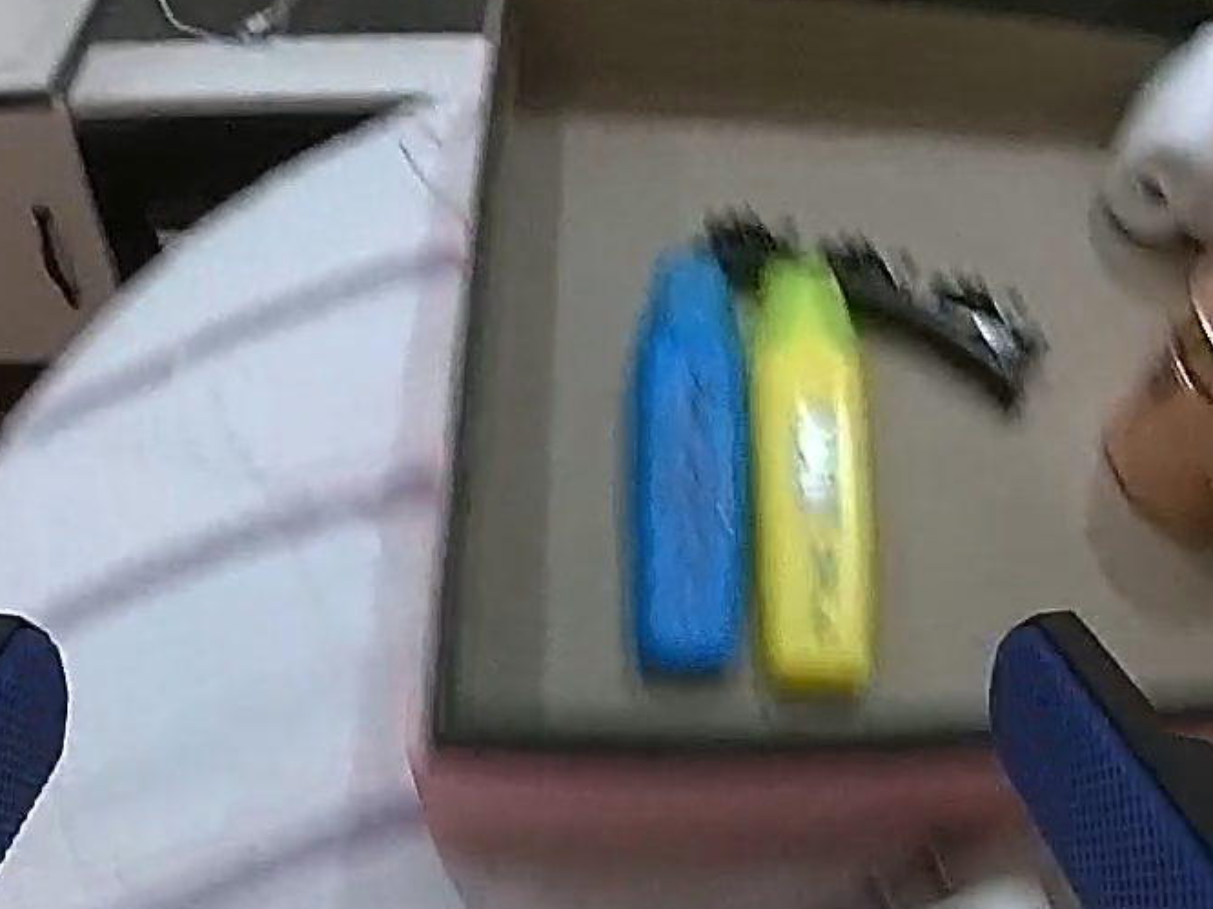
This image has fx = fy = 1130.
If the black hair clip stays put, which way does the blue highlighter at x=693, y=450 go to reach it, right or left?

Right.

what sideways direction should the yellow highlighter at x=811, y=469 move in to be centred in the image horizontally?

Left.

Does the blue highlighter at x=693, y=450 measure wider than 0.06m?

No.

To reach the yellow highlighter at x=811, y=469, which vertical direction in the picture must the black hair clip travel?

Down.

